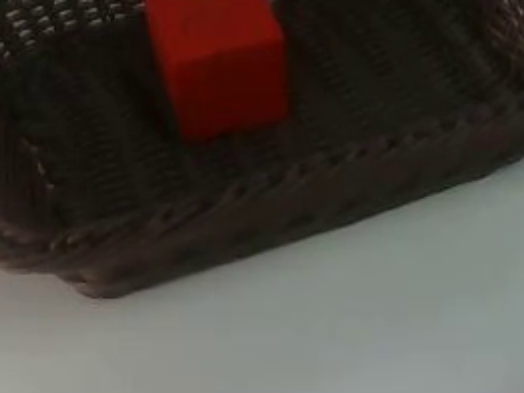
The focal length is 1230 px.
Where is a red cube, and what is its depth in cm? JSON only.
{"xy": [211, 25], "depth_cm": 51.6}
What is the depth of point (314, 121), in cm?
55.4
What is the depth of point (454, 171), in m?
0.528
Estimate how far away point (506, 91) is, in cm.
56.8
